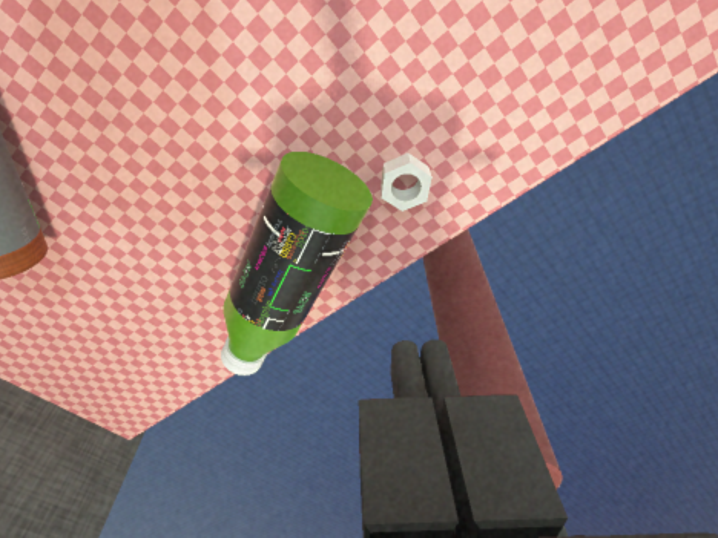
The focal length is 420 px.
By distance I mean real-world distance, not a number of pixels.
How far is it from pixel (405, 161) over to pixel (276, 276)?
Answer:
92 millimeters
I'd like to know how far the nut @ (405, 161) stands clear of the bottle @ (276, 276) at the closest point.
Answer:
8 millimeters
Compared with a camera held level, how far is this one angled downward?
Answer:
52 deg
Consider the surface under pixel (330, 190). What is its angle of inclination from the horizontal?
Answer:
90 deg
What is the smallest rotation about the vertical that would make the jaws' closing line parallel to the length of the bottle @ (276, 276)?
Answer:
63 deg
